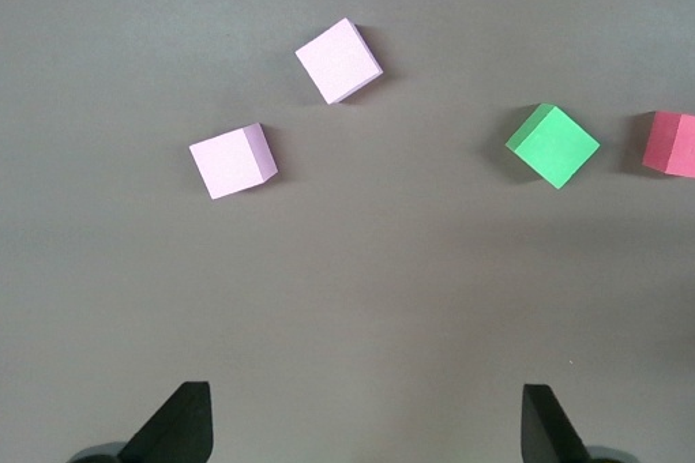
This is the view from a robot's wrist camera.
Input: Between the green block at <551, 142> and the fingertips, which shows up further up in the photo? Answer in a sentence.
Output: In the photo, the green block at <551, 142> appears further up.
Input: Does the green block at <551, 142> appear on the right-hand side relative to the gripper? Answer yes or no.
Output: yes
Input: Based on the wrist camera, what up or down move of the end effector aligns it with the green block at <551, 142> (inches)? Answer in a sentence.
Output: The vertical component of the green block at <551, 142>'s offset from the gripper axis, in the wrist image, is 4.1 inches up.
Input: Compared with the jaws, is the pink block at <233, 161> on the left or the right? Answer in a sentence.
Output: To grasp the pink block at <233, 161>, the jaws have to slide left.
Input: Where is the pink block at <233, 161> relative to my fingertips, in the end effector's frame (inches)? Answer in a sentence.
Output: The TCP reaches the pink block at <233, 161> after a tool-frame translation of 6.3 inches left, 3.3 inches up and 15.3 inches forward.
